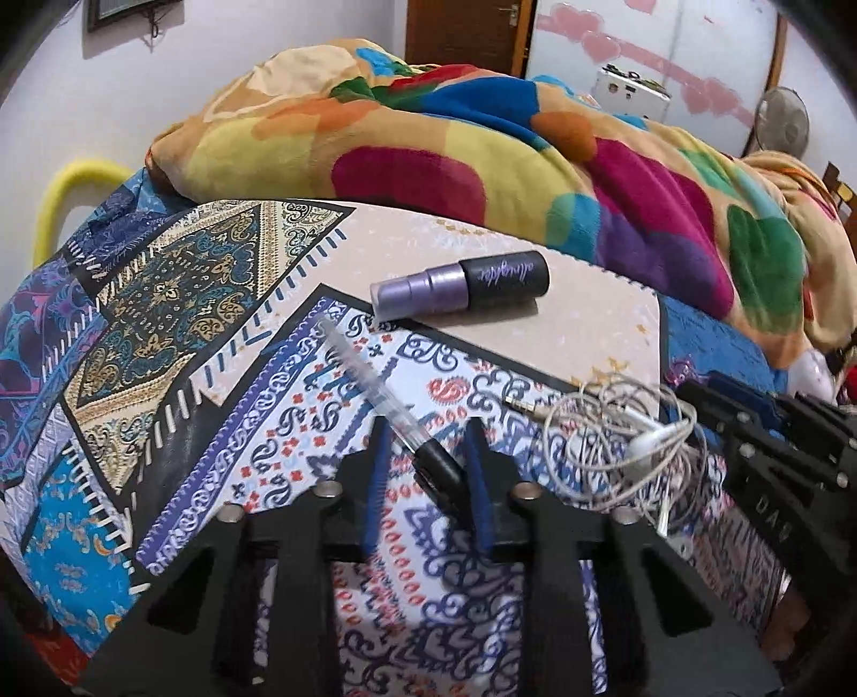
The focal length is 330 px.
Operator: how far between the heaped multicoloured fleece blanket at [522, 158] and the patterned bedspread at [171, 380]
[cm]
Robot: approx. 29.5 centimetres
Operator: Tell me the actual length of the purple-and-silver cylindrical cosmetic tube at [504, 279]. [cm]
Robot: approx. 8.4 centimetres
Operator: narrower than 4 centimetres, the purple-and-silver cylindrical cosmetic tube at [504, 279]? Answer yes or no.
Robot: yes
Operator: From the camera's point of view, is the patterned bedspread at [171, 380] or the heaped multicoloured fleece blanket at [522, 158] farther away?
Robot: the heaped multicoloured fleece blanket
